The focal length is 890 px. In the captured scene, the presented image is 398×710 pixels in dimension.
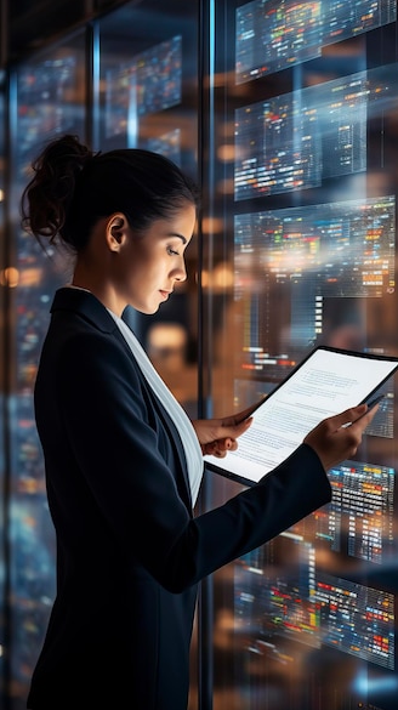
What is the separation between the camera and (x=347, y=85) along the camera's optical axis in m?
1.81

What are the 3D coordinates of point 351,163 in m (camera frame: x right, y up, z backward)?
(0.31, 0.39, -1.80)

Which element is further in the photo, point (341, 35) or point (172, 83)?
point (172, 83)

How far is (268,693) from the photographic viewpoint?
2058 millimetres

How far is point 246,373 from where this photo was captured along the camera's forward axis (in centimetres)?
213

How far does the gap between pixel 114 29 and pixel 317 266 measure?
125 cm

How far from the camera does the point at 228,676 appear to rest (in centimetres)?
220

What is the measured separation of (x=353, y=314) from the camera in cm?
180

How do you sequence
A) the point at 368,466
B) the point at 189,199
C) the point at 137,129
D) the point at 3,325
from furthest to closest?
the point at 3,325, the point at 137,129, the point at 368,466, the point at 189,199

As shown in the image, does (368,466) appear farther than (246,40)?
No

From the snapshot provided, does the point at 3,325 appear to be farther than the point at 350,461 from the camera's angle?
Yes

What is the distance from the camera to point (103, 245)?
1289 millimetres

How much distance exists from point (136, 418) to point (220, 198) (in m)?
1.18

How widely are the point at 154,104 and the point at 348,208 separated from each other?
3.05ft

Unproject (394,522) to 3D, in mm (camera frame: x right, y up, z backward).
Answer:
(373, -319, -1698)

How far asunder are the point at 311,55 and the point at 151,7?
785 millimetres

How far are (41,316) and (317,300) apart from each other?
5.18 ft

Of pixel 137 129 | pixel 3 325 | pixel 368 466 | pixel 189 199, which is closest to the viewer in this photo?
pixel 189 199

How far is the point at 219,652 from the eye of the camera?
7.28 feet

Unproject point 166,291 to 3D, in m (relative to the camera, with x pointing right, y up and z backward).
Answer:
(-0.05, 0.10, -1.36)

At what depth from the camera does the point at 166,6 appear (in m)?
2.42

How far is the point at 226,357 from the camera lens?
220cm

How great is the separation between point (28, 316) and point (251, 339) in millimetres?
1449
